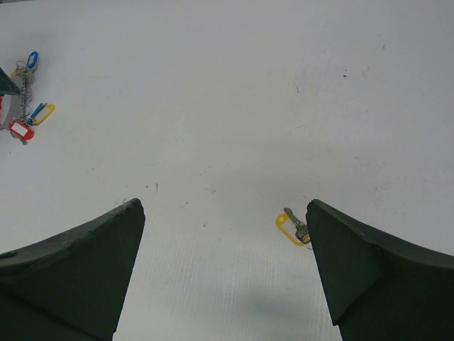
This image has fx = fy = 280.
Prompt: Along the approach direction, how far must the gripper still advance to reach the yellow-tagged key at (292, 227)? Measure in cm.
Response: 8.8 centimetres

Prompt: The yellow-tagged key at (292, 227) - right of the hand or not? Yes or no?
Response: yes

